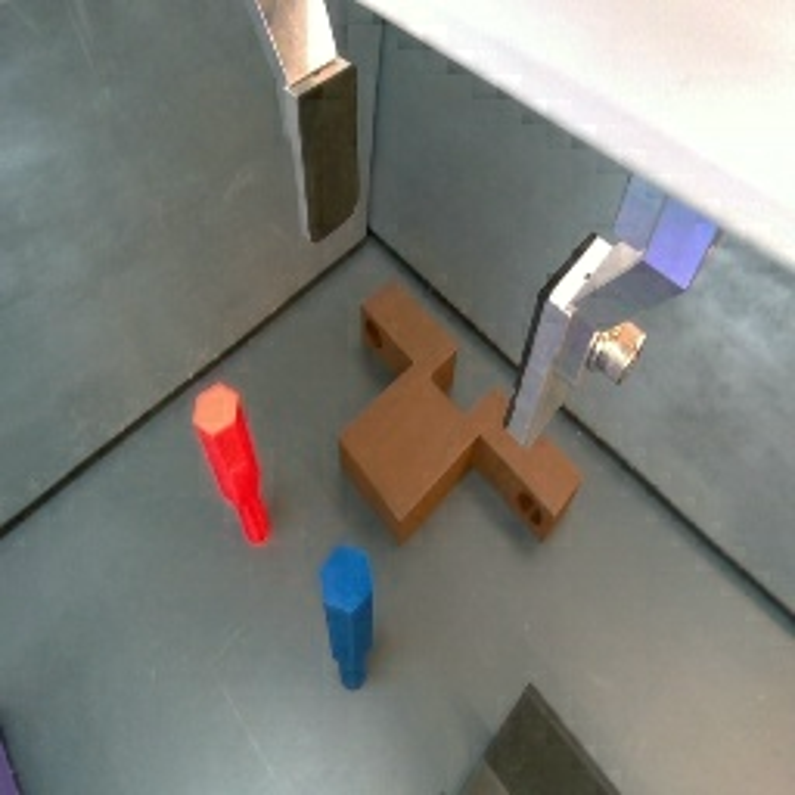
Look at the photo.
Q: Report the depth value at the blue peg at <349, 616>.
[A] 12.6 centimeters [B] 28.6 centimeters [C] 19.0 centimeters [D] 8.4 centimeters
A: C
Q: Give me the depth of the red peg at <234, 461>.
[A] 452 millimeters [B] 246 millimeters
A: B
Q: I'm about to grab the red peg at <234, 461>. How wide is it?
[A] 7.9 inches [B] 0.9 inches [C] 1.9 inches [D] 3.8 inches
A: B
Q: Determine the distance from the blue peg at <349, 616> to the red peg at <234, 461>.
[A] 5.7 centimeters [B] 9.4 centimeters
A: B
